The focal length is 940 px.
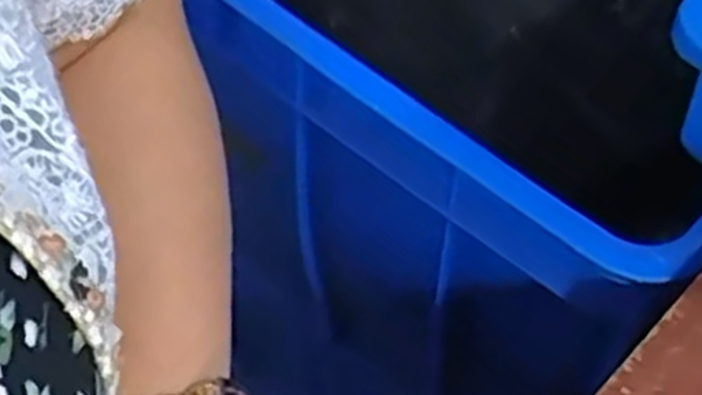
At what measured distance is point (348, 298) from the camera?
0.677m

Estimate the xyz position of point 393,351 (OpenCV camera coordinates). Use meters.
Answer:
(0.032, 0.113, 0.685)

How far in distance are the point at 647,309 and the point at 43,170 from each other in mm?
299

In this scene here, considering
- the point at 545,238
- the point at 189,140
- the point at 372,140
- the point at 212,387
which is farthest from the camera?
the point at 372,140

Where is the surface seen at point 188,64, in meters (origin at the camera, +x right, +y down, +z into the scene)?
(-0.062, -0.051, 0.368)

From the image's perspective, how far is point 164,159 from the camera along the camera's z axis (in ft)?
1.091

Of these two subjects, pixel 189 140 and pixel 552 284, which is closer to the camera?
pixel 189 140

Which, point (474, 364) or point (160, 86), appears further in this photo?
point (474, 364)

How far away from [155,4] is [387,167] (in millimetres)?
167

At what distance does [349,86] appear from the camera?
18.47 inches

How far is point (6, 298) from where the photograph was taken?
200mm

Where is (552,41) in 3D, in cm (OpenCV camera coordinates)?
(11.5, -8.9, 53.0)

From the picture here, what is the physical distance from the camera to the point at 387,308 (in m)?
0.628

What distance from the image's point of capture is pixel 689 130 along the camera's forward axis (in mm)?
408

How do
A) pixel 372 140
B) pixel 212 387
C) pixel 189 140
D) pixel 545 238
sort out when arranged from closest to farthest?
pixel 212 387 → pixel 189 140 → pixel 545 238 → pixel 372 140

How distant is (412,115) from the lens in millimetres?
461

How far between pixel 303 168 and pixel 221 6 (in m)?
0.112

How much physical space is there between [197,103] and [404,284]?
25.3 centimetres

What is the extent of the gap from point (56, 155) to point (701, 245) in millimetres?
294

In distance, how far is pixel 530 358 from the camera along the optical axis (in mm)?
550

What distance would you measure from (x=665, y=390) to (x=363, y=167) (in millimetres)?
214

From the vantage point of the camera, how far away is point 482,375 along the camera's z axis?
0.596 metres
